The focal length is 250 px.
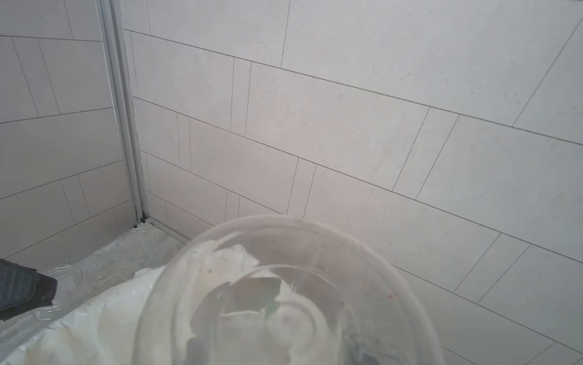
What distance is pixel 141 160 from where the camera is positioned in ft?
2.182

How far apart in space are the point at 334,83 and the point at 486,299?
0.421 meters

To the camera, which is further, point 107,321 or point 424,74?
point 424,74

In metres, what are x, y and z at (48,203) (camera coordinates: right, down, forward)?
(-0.535, 0.043, 0.514)

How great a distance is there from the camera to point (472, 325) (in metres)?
0.460

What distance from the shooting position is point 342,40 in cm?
38.7

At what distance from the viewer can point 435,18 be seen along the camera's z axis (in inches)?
13.41

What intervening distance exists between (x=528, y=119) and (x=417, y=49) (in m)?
0.157

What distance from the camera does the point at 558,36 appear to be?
30.9cm

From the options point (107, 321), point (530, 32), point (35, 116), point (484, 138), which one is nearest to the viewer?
point (107, 321)

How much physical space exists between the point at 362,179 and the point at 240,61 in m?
0.290

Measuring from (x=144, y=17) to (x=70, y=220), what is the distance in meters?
0.456

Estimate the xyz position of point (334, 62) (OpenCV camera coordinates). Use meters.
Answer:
(0.063, -0.167, 0.401)

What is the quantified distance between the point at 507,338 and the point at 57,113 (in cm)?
93.8

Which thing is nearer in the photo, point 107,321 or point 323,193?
point 107,321

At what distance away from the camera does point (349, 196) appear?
0.466 metres

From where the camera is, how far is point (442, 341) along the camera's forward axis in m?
0.494

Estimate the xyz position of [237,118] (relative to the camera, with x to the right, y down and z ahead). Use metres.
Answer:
(-0.109, -0.115, 0.502)

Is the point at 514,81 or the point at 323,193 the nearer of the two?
the point at 514,81

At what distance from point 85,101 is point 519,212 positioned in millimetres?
812

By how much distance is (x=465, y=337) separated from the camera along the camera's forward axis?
47.3 centimetres

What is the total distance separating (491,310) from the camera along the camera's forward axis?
439 mm

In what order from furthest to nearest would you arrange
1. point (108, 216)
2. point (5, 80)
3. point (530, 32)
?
point (108, 216)
point (5, 80)
point (530, 32)
